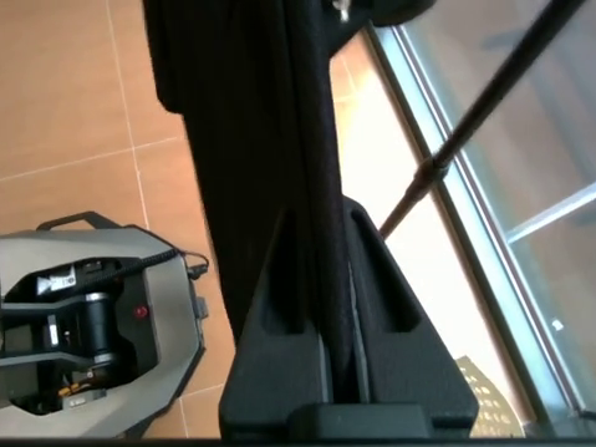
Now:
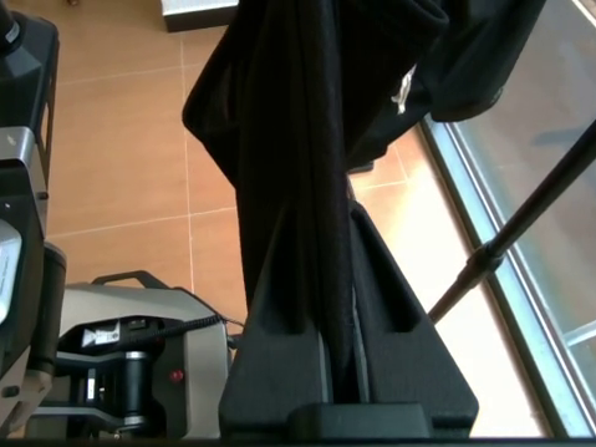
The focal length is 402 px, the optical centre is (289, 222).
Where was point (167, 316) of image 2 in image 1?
[123, 255]
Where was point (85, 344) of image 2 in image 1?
[40, 292]
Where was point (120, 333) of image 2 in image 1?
[75, 277]
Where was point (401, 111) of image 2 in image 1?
[344, 18]
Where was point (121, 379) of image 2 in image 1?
[84, 321]
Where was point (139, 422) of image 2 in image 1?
[110, 359]
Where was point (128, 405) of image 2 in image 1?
[96, 344]
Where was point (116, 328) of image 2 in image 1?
[71, 272]
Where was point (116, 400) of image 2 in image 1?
[82, 341]
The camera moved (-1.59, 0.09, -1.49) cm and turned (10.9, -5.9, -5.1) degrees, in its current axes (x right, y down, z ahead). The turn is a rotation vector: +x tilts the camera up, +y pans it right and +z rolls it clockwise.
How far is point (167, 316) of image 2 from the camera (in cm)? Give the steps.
Match in image 1: (123, 255)
Lens distortion: small
Without the rotation = (123, 255) rotated by (-10.9, 5.9, 5.1) degrees = (160, 318)
Shift in x = 160 − 167 = -7 px, too small to triangulate
Depth by eye ≈ 98.7 cm
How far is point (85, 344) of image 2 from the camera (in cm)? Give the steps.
Match in image 1: (40, 292)
Lens distortion: small
Without the rotation = (40, 292) rotated by (-10.9, 5.9, 5.1) degrees = (76, 347)
Shift in x = 76 − 85 = -9 px, too small to triangulate
Depth by eye ≈ 99.0 cm
